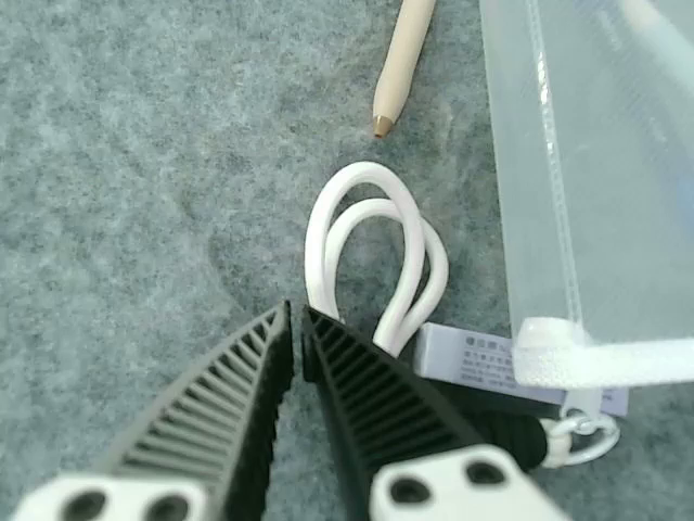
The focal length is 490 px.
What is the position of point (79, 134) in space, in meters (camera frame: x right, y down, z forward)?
(-0.081, -0.040, 0.149)

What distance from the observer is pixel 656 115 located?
15.3cm

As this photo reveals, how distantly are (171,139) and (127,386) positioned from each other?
0.074 m

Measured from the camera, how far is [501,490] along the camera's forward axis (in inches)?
2.88

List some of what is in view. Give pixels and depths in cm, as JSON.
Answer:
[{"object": "small label", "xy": [472, 355], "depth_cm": 13.8}]

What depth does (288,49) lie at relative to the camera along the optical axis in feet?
0.511

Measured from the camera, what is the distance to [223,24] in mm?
157

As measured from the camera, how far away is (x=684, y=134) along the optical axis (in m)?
0.152

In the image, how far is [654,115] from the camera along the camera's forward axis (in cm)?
15.3

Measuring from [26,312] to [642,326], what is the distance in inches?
6.88

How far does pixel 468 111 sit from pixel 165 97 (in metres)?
0.094

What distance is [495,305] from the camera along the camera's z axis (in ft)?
0.466

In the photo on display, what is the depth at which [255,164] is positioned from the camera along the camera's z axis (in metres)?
0.148

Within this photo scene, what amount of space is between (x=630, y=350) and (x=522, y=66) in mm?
92

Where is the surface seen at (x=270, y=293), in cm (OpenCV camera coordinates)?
(-2.2, 0.8, 14.1)
